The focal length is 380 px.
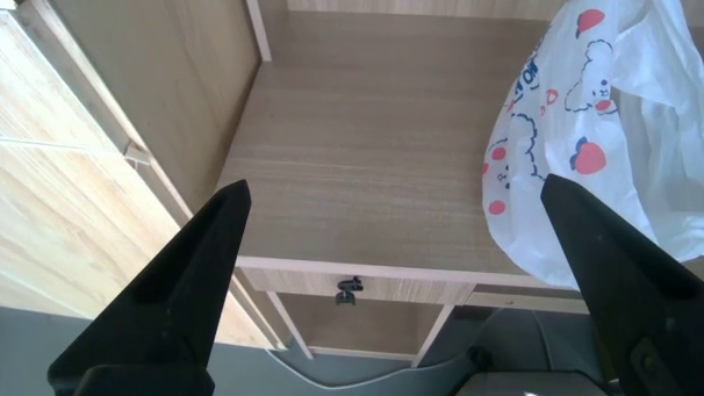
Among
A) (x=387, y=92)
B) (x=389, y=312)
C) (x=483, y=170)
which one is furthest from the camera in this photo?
(x=389, y=312)

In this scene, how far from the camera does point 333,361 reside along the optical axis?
3.369 ft

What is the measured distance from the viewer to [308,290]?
513mm

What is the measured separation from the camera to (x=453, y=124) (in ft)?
1.729

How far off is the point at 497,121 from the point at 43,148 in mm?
483

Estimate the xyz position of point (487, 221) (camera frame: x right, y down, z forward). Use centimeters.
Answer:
(14.1, 2.5, 40.5)

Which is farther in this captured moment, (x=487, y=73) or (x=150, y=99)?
(x=487, y=73)

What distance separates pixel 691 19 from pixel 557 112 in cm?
54.2

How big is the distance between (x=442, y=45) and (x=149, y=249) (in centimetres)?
53.6

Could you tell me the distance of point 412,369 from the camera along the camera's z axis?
1.010 meters

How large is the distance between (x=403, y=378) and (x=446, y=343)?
5.95 inches

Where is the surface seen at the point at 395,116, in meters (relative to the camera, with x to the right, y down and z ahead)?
(0.059, -0.110, 0.537)

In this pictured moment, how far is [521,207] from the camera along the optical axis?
1.246 feet

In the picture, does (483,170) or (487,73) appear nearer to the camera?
(483,170)

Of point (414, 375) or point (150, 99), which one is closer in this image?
point (150, 99)

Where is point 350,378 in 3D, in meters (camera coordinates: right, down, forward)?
(-0.005, 0.472, 1.003)

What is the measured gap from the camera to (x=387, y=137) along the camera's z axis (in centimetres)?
51.4

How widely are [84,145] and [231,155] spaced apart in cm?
17.0

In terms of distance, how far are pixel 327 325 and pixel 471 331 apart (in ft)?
1.338

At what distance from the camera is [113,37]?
1.043 feet

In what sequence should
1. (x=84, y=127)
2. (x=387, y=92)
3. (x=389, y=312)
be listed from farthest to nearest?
(x=389, y=312), (x=387, y=92), (x=84, y=127)

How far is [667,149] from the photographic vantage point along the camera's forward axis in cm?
43.6

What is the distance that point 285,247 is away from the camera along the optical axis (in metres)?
0.421
